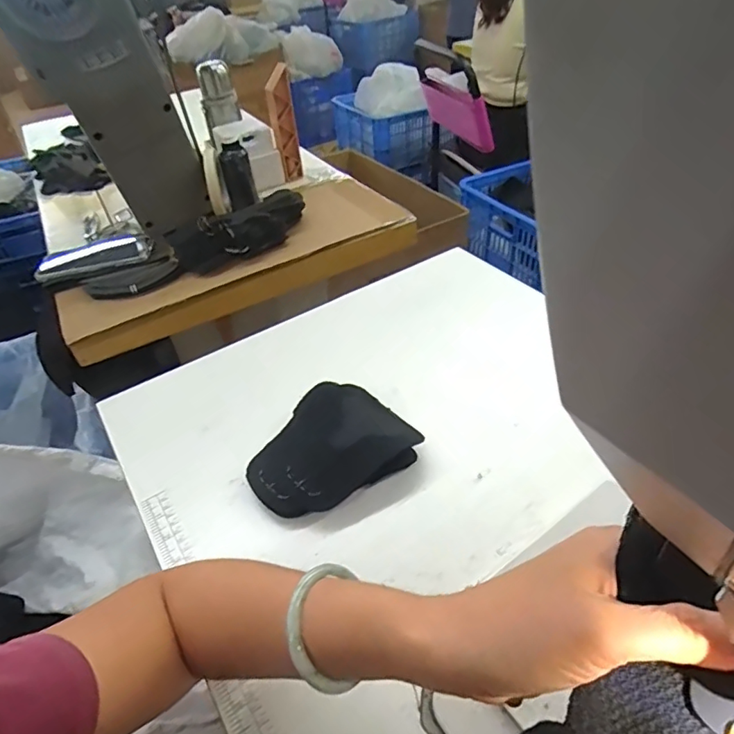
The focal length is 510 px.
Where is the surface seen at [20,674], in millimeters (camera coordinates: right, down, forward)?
(-159, 141, 236)

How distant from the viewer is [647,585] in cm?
19.4

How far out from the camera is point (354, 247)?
0.792 m

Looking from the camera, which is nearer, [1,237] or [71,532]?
[71,532]

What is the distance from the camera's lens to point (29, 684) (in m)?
0.234

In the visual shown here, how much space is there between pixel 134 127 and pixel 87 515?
0.538 metres

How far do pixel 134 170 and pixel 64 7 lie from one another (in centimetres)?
23.0

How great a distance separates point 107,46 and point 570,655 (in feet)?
2.557

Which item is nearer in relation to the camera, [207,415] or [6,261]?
[207,415]

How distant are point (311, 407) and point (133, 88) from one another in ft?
1.656

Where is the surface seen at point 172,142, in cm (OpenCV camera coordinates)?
(-29.1, -33.6, 76.7)

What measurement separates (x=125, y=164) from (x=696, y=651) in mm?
854

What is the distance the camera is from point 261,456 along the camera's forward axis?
1.595 ft

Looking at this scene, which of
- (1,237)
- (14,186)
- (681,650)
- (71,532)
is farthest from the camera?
(14,186)

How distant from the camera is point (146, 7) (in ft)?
2.178

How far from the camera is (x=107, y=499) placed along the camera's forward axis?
27.09 inches

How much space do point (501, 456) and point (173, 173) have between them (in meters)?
0.684

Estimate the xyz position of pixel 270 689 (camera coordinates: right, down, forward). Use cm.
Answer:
(-6.7, 22.4, 35.6)

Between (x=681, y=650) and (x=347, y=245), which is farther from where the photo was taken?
(x=347, y=245)

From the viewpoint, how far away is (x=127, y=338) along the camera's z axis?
697mm

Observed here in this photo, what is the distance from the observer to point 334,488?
17.62 inches

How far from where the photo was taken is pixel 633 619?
7.03 inches

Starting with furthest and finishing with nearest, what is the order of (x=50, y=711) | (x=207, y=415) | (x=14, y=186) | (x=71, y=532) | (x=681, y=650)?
(x=14, y=186) → (x=71, y=532) → (x=207, y=415) → (x=50, y=711) → (x=681, y=650)
